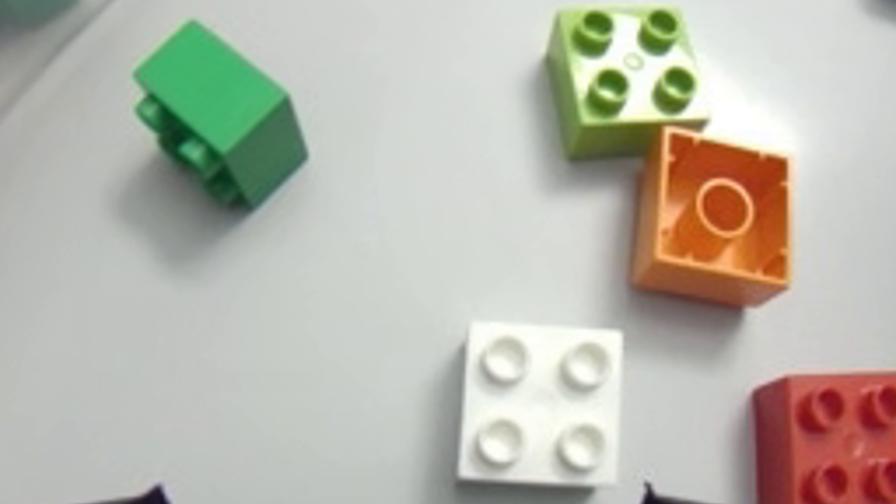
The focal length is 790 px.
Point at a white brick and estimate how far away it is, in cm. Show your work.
Pixel: (544, 404)
Edge pixels: (460, 401), (620, 410)
Apparent span = √((620 − 460)² + (410 − 401)²) = 160 px
Real span ≈ 3.2 cm
Depth = focal length × real span ÷ apparent span = 790 × 3.2 ÷ 160 = 15.8 cm
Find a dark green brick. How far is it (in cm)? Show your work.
Pixel: (222, 110)
Edge pixels: (176, 157), (263, 71)
Apparent span = √((263 − 176)² + (157 − 71)²) = 122 px
Real span ≈ 2.5 cm
Depth = focal length × real span ÷ apparent span = 790 × 2.5 ÷ 122 = 16.2 cm
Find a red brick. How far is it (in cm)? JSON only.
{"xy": [831, 439], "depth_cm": 14.9}
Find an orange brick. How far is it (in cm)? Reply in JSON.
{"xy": [719, 211], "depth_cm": 16.7}
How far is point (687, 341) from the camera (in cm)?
17.3
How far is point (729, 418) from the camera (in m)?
0.169
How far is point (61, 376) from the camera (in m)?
0.176
